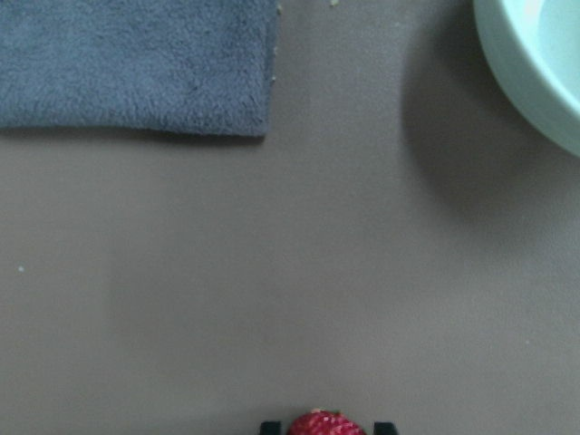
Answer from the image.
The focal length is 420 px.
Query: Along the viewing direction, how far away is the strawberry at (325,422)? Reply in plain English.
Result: The strawberry at (325,422) lies at roughly 15.3 cm from the camera.
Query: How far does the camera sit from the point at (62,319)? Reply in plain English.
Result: The picture puts the point at (62,319) at a depth of 16.8 cm.
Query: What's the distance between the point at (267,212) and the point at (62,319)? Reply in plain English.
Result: The estimated distance from the point at (62,319) to the point at (267,212) is 9.3 cm.
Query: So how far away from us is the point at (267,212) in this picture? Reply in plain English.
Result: Seen from the camera, the point at (267,212) lies at a depth of 16.6 cm.
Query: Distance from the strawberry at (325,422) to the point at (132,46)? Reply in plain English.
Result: The real-world distance between the point at (132,46) and the strawberry at (325,422) is approximately 15.9 cm.
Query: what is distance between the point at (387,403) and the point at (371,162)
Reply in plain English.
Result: The distance from the point at (387,403) to the point at (371,162) is 9.3 cm.
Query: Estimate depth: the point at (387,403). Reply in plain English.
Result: Measured from the camera, the point at (387,403) is 16.0 cm away.
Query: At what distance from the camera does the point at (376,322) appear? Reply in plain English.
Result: Looking through the camera, the point at (376,322) is about 16.2 cm away.
